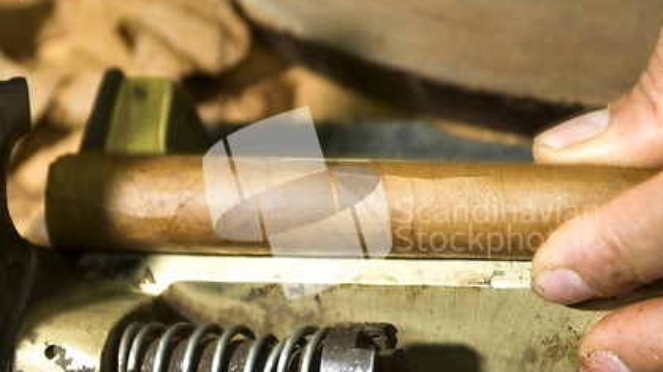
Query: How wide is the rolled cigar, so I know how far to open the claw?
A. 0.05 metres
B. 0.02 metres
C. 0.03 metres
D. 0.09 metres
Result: B.
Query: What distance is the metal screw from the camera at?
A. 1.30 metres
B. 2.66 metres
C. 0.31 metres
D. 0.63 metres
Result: C.
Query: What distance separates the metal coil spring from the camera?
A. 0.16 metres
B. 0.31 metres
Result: B.
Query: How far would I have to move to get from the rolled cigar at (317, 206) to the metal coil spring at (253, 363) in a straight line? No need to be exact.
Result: 0.04 metres
